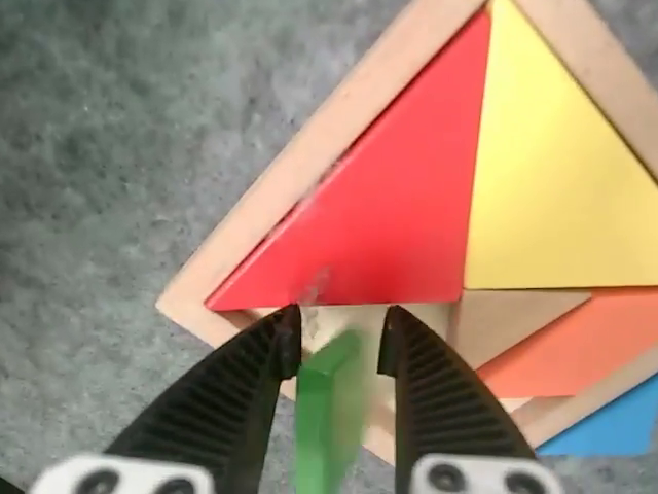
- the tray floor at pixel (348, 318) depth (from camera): 5.7 inches
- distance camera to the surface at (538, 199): 4.8 inches
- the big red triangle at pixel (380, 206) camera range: 4.8 inches
